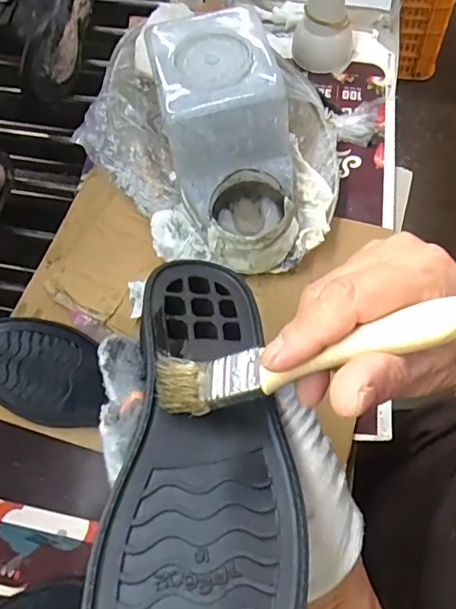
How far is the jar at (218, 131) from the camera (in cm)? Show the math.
Edge pixels: (171, 21), (215, 222)
Actual span ≈ 17.8 cm
Apparent span = √((215 - 171)² + (222 - 21)²) = 206 px
Focal length ≈ 500 px
Distance = focal length × actual span / apparent span = 500 × 17.8 / 206 = 43.2 cm
